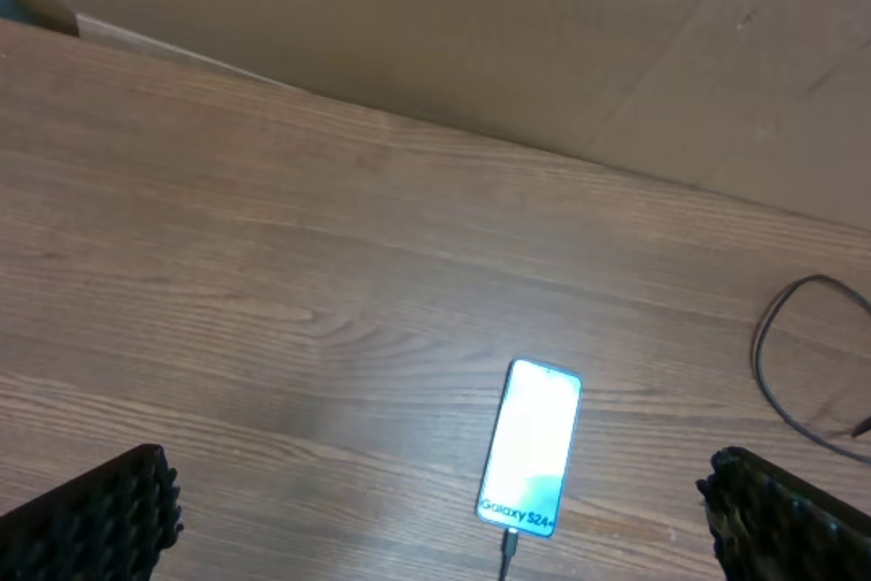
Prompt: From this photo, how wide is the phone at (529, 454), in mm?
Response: 76 mm.

